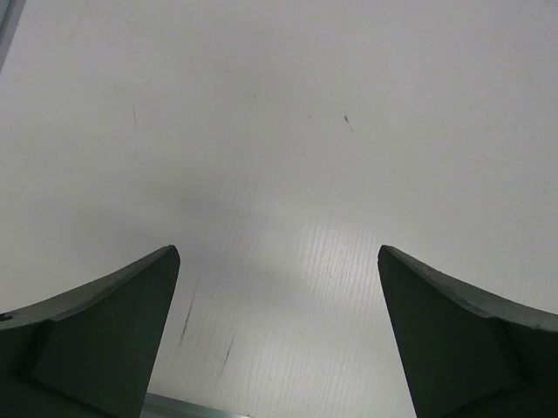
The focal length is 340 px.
Subtracting the depth of pixel x=81, y=295 from that of pixel x=74, y=258 gives 7.6 in.
Subtracting the depth of pixel x=171, y=282 from that of pixel x=25, y=14 gives 6.0 in.
Subtracting the depth of pixel x=458, y=335 from that of pixel x=425, y=122 gives 8.8 in.
